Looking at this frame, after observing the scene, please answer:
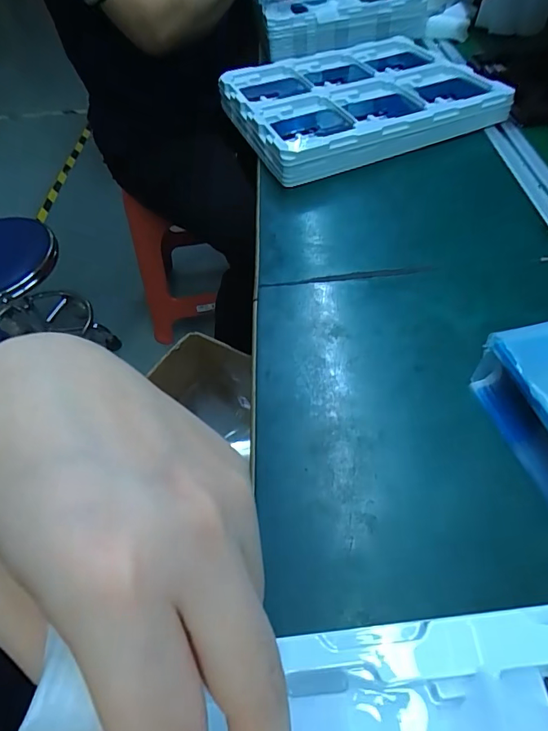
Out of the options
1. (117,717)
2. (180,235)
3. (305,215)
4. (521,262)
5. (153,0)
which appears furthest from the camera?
(180,235)

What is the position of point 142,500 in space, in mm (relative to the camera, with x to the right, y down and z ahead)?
(-32, 33, 107)

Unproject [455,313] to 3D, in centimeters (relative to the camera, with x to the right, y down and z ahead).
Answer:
(15.9, -4.6, 38.6)

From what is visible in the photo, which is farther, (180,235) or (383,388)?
(180,235)

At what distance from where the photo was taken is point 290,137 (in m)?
0.55

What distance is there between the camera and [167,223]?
3.718 feet

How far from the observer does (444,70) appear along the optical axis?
0.62 metres

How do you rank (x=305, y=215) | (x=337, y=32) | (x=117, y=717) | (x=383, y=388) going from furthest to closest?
(x=337, y=32) → (x=305, y=215) → (x=383, y=388) → (x=117, y=717)

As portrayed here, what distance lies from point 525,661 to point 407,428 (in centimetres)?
19.0

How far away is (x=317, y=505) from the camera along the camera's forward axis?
0.981 ft

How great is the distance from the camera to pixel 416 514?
285 millimetres

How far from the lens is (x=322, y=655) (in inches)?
5.89

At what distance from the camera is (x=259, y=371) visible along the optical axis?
36.9 centimetres

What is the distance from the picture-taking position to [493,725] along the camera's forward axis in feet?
0.43

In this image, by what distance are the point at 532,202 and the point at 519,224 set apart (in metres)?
0.04

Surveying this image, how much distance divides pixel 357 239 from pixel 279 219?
98mm

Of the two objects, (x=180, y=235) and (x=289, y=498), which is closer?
(x=289, y=498)

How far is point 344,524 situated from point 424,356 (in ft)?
0.51

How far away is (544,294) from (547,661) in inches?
12.82

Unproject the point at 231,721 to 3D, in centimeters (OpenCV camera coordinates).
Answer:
(-1.0, 8.9, 11.0)

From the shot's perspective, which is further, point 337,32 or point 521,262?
point 337,32

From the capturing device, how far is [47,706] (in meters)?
0.10

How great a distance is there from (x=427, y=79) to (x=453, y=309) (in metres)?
0.43
